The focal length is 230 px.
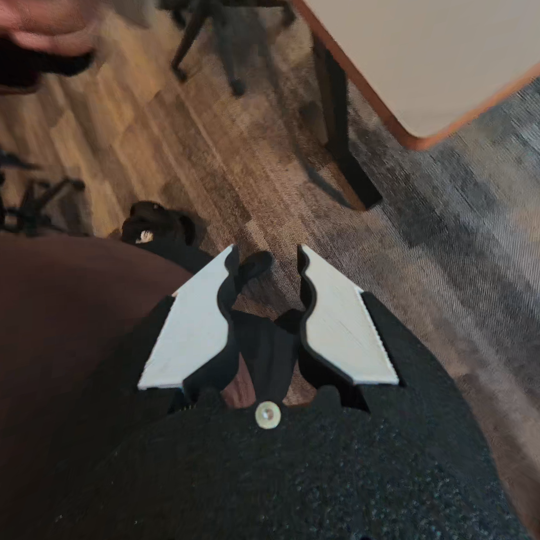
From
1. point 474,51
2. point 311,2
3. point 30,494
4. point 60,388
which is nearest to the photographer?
point 30,494

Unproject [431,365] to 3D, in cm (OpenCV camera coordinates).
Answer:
(4.8, 2.8, 6.7)

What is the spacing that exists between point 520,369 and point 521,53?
3.376ft

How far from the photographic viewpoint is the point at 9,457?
0.357ft

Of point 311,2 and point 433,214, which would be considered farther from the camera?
point 433,214

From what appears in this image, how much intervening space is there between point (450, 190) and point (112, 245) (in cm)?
110.7

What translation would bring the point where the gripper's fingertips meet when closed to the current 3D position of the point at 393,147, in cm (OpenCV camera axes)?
(51.3, -49.5, 78.8)

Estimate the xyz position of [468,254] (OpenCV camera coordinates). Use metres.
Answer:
(0.749, -0.058, 0.856)

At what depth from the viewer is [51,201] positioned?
1.65 meters

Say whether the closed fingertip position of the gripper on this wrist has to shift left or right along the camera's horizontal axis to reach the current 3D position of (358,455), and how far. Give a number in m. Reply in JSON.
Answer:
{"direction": "right", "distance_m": 0.018}

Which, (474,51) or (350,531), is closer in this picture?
(350,531)

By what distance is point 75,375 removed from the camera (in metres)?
0.15

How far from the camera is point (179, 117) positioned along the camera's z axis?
51.21 inches

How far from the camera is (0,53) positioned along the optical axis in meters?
0.12

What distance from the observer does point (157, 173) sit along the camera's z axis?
1.35 m

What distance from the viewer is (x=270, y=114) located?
3.672 ft

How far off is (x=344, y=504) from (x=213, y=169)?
1.36 metres

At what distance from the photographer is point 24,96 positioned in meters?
1.79

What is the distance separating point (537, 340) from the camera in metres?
0.79

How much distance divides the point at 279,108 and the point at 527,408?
5.151 feet

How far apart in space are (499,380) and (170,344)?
1.21 m

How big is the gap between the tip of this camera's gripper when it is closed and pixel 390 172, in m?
1.02

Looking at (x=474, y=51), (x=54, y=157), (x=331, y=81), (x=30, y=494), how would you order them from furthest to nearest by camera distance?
1. (x=54, y=157)
2. (x=331, y=81)
3. (x=474, y=51)
4. (x=30, y=494)

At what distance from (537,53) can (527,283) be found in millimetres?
900

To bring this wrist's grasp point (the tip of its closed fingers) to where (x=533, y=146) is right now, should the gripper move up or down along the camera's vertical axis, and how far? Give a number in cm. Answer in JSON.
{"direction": "up", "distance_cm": 41.9}

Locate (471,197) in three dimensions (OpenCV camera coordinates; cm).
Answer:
(75.8, -27.3, 85.3)

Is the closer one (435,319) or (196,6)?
(435,319)
